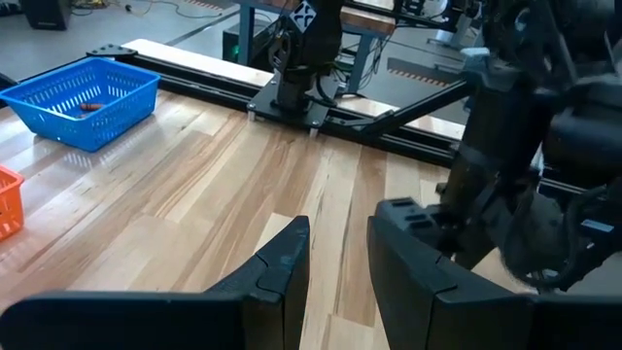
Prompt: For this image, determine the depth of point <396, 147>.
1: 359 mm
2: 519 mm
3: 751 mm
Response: 2

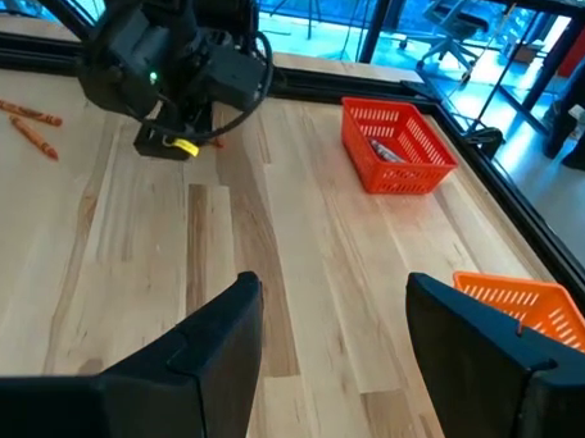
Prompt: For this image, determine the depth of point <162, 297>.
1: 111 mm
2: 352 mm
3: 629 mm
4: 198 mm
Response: 2

